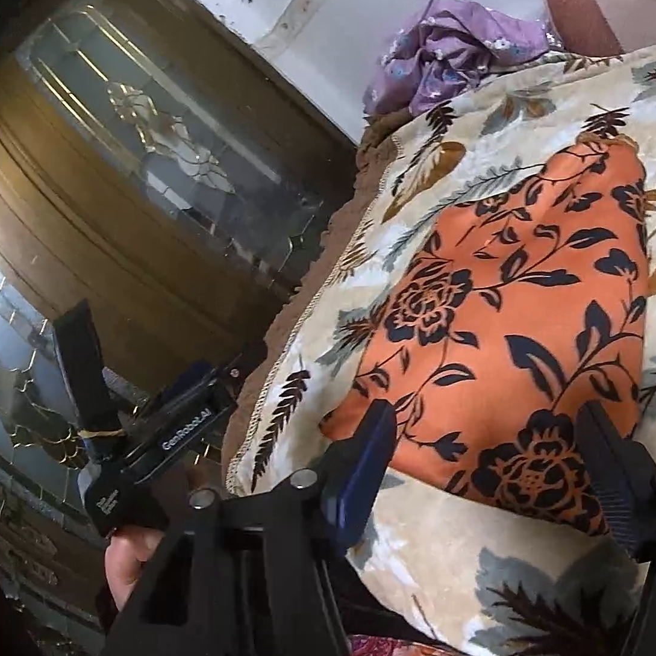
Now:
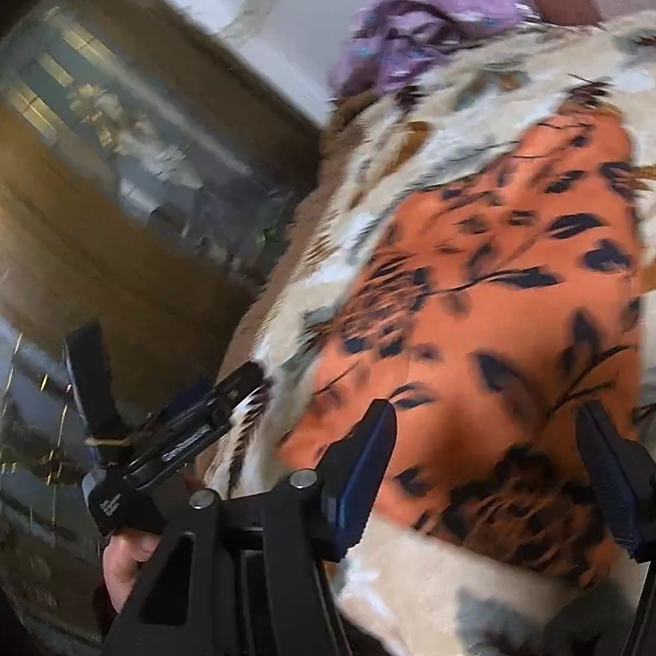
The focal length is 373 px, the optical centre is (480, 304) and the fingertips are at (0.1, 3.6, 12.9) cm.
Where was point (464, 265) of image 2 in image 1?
[497, 268]
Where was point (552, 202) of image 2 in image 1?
[572, 218]
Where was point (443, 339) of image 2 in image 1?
[478, 328]
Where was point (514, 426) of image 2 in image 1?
[536, 397]
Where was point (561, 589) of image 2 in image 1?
[572, 541]
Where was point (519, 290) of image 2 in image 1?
[544, 288]
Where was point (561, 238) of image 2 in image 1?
[579, 247]
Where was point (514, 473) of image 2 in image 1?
[535, 437]
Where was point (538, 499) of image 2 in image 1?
[554, 457]
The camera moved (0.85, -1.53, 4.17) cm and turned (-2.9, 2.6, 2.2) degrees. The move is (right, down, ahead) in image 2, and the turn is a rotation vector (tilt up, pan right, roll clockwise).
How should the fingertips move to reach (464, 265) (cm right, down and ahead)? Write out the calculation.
Same point in image 1: (497, 268)
Lens distortion: small
Corrected for the turn = (497, 268) rotated by (2.9, -2.6, -2.2) degrees = (478, 249)
Disparity in y = 249 - 265 = -16 px
Pixels from centre = 249 - 304 = -55 px
Depth = (focal length * move down - pixels from centre * move ahead) / disparity = (373 * (-1.53) - (-55) * 4.17) / (-16) = (-570.69 - (-229.35)) / (-16) = -341.34 / (-16) = 21.3 cm
Right of the camera = (x - centre x) * depth / focal length = (464 - 480) * 21.3 / 373 = -0.9 cm
Down from the camera = (y - centre y) * depth / focal length = (265 - 304) * 21.3 / 373 = -2.2 cm
Offset = (right, down, depth) - fingertips = (-0.9, -2.2, 21.3) - (0.1, 3.6, 12.9) = (-1.0, -5.8, 8.4) cm
Would closing now pinch that exact spot? no
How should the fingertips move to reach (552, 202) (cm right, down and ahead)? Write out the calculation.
Same point in image 1: (572, 218)
Lens distortion: small
Corrected for the turn = (572, 218) rotated by (2.9, -2.6, -2.2) degrees = (552, 196)
Disparity in y = 196 - 202 = -6 px, too small to triangulate
Depth ≈ 20.6 cm
Right of the camera ≈ 4.2 cm
Down from the camera ≈ -5.9 cm
Offset = (right, down, depth) - fingertips = (4.2, -5.9, 20.6) - (0.1, 3.6, 12.9) = (4.1, -9.5, 7.7) cm
Would closing now pinch that exact spot? no
